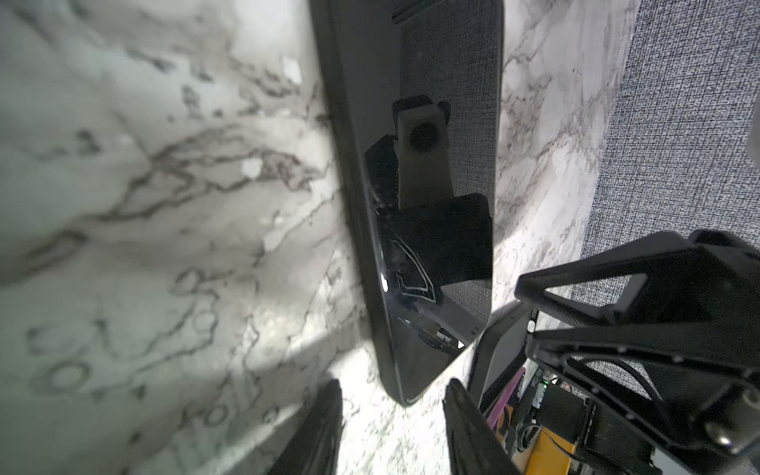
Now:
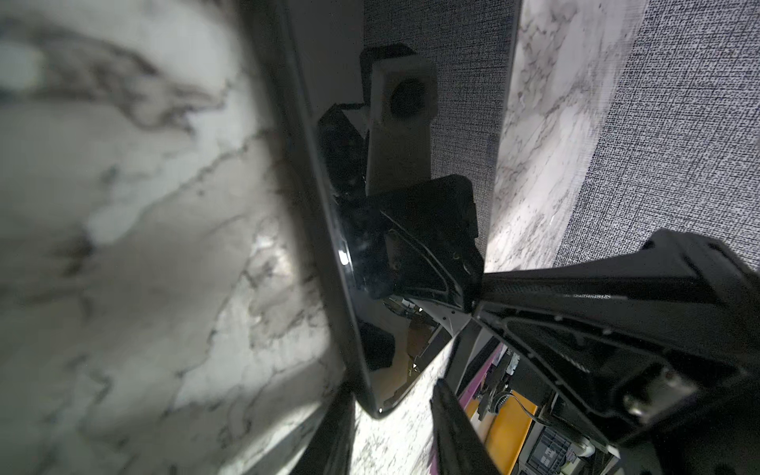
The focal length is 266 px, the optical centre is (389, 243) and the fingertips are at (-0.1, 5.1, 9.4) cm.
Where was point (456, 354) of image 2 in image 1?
[475, 374]
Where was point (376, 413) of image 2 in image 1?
[404, 401]
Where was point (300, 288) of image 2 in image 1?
[356, 289]
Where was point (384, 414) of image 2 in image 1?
[410, 404]
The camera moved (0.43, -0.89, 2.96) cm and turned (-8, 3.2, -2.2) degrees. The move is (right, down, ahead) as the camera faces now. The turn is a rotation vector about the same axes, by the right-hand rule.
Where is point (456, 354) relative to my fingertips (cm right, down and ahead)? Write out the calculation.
Match in image 1: (475, 374)
Lens distortion: small, but non-square pixels can throw off triangulation
Estimated depth ≈ 18.0 cm
Right of the camera ≈ 4.5 cm
Down from the camera ≈ 7.0 cm
Offset = (right, down, depth) - fingertips = (4.5, 7.0, 18.0) - (-0.1, 5.1, 9.4) = (4.6, 1.9, 8.6) cm
Between the fingers? no
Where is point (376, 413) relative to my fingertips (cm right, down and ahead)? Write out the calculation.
Match in image 1: (404, 401)
Lens distortion: small
Corrected for the turn = (404, 401) rotated by (8, -3.2, 2.2) degrees = (384, 354)
Disparity in y = 354 - 413 = -59 px
Pixels from centre = 354 - 243 = 111 px
Depth = (focal length · move down - pixels from centre · move ahead) / disparity = (266 · (-0.89) - 111 · 2.96) / (-59) = (-236.74 - 328.56) / (-59) = -565.3 / (-59) = 9.6 cm
Right of the camera ≈ -0.5 cm
Down from the camera ≈ 5.7 cm
Offset = (right, down, depth) - fingertips = (-0.5, 5.7, 9.6) - (-0.1, 5.1, 9.4) = (-0.4, 0.6, 0.2) cm
Between the fingers? yes
